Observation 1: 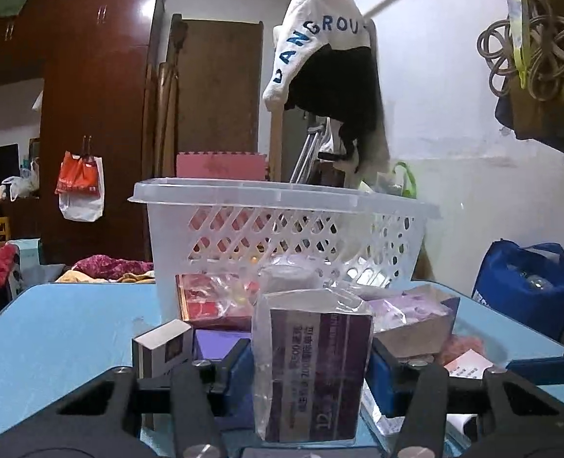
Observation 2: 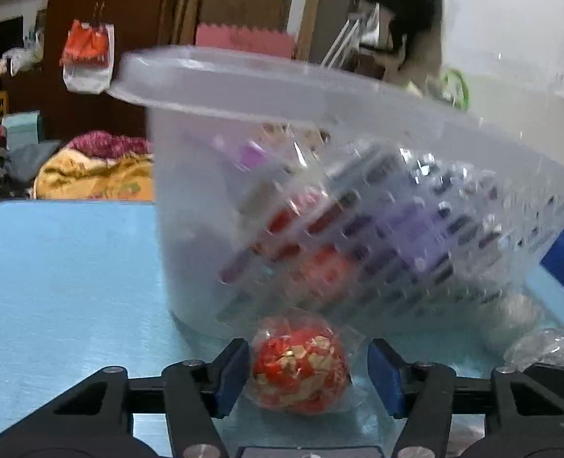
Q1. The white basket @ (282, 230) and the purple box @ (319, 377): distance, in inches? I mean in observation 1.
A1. 6.9 in

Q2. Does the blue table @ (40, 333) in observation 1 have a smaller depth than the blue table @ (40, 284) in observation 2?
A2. No

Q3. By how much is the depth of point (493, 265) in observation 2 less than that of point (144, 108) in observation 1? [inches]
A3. 81.3 in

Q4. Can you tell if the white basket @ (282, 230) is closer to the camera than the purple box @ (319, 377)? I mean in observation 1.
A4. No

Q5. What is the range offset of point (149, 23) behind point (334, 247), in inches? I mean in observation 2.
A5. 66.1 in

